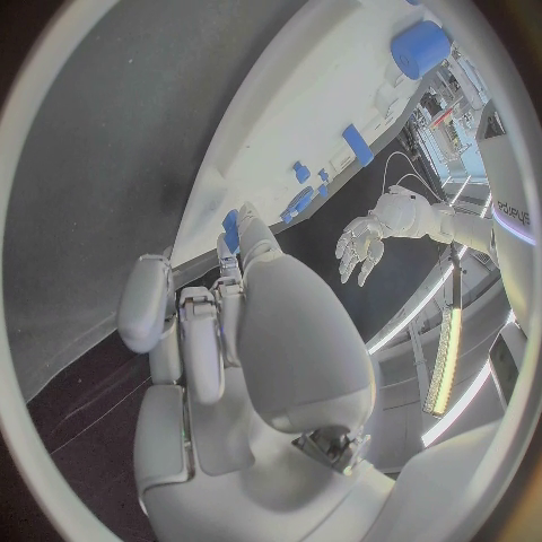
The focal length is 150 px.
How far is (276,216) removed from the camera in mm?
302

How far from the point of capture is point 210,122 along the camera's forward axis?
6.1 cm

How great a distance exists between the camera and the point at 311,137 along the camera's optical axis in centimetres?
10.0

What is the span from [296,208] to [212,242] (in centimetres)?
17.1

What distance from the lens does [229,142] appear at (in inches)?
2.73

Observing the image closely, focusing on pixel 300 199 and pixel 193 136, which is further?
pixel 300 199

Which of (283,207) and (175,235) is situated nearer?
(175,235)

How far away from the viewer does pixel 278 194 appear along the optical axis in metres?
0.20

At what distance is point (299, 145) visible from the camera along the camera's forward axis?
3.98 inches

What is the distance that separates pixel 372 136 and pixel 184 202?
34.9 centimetres

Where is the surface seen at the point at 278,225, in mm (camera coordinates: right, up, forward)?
(35, 107, 440)

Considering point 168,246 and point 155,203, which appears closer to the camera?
point 155,203

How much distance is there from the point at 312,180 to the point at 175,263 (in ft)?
0.82

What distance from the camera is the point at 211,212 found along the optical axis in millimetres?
128

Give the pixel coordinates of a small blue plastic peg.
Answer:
[230,229]

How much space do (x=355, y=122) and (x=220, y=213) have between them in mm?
165

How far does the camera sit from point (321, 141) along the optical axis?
0.12m

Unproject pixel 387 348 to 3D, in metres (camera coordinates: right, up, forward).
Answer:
(2.681, -1.376, 2.572)
